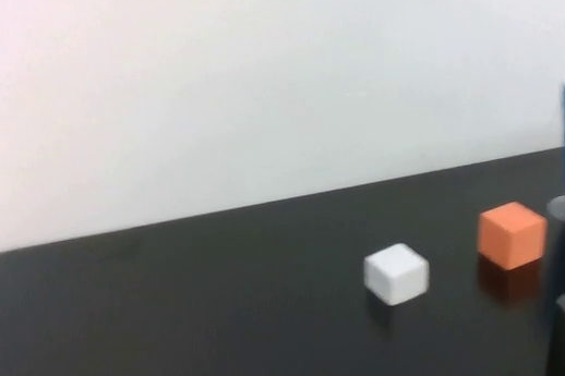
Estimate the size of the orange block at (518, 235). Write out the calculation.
Actual size ≈ 5.3 cm
Edges: (478, 235), (544, 235)
Size in pixels = 544 - 478 = 66 px
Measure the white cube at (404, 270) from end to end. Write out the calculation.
Actual size ≈ 5.3 cm
Edges: (366, 287), (426, 261)
Size in pixels = √((426 - 366)² + (287 - 261)²) = 65 px
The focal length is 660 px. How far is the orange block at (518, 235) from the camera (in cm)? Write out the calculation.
Depth = focal length × actual size / size in pixels = 660 × 5.3 / 66 = 53.0 cm
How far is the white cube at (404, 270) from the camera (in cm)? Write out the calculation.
Depth = focal length × actual size / size in pixels = 660 × 5.3 / 65 = 53.8 cm
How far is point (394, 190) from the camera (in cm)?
68.2
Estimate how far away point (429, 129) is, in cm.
70.9
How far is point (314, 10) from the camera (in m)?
0.608
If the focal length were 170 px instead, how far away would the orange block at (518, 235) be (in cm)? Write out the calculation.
Depth = focal length × actual size / size in pixels = 170 × 5.3 / 66 = 13.7 cm
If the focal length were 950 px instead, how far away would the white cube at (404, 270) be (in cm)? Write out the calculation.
Depth = focal length × actual size / size in pixels = 950 × 5.3 / 65 = 77.5 cm
